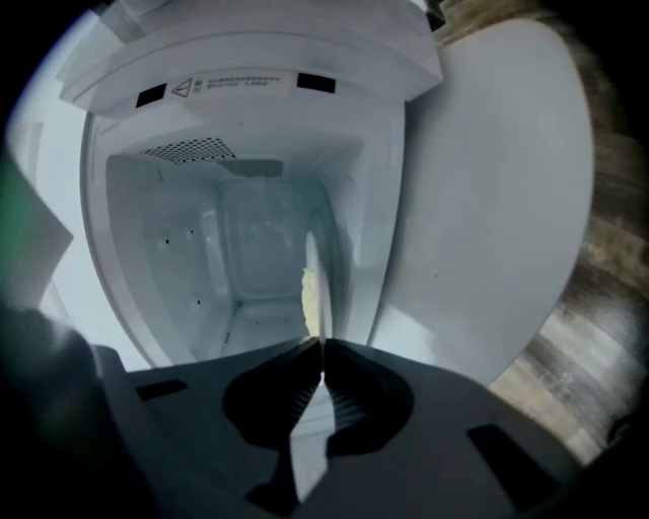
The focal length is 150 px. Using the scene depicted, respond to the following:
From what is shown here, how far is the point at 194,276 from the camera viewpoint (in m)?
0.18

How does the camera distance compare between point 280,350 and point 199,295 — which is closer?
point 280,350

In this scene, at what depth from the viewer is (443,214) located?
9.0cm

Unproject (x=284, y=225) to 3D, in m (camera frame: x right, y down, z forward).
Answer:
(-0.075, -0.065, 0.273)

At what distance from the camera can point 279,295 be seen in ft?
1.05

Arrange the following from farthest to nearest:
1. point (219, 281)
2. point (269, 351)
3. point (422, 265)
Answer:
point (219, 281) > point (422, 265) > point (269, 351)

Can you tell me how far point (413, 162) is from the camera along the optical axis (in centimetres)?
10.3

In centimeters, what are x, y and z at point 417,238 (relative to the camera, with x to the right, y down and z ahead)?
(7.5, -1.8, 11.3)

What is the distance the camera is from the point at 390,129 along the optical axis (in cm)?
8.5

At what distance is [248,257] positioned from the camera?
0.922ft

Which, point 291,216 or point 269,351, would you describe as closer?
point 269,351

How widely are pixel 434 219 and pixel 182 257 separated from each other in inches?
10.85

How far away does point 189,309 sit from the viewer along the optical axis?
16.1 centimetres

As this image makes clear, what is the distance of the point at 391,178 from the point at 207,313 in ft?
0.98

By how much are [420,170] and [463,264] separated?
0.08 metres

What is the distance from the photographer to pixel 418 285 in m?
0.12

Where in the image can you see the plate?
(325, 301)

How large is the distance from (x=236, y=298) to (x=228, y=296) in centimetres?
2.2
